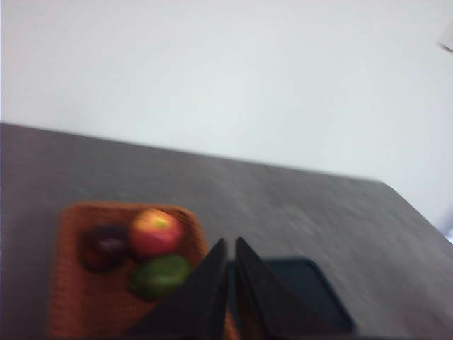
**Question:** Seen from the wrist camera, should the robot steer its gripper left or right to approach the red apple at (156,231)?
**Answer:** left

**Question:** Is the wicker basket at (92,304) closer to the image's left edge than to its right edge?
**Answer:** yes

